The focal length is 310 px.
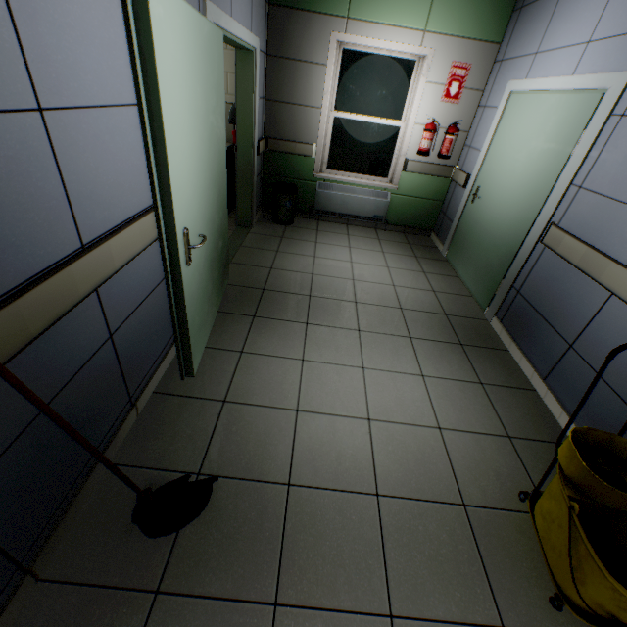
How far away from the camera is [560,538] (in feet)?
4.76

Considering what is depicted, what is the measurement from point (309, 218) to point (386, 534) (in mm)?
4689

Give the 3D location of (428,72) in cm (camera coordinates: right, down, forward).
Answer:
(155, -324, 422)

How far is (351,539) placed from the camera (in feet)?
5.15

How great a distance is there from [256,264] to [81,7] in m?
2.72

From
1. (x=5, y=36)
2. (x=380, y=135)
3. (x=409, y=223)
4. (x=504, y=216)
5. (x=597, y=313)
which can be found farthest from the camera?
(x=409, y=223)

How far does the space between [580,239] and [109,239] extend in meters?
3.10

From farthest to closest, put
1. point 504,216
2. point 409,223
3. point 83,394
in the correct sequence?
point 409,223, point 504,216, point 83,394

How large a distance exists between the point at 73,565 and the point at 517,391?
3.03 meters

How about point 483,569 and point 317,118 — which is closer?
point 483,569

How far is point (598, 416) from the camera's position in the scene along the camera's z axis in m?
2.10

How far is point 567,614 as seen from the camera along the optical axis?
1437 mm

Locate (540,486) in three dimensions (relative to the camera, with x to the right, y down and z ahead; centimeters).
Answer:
(126, 96, 174)

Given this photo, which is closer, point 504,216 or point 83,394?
point 83,394

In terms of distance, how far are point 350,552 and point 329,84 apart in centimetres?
515

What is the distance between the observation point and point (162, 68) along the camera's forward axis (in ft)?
4.20

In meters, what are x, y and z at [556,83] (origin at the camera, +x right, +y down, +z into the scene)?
(2.24, -2.11, 2.88)

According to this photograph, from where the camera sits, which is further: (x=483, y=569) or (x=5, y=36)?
(x=483, y=569)

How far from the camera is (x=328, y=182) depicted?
5.06 m

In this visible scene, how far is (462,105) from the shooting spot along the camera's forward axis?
4.41m

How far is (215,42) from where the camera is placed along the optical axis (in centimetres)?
205

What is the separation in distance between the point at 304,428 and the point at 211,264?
142 cm

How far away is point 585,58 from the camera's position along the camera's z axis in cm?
262
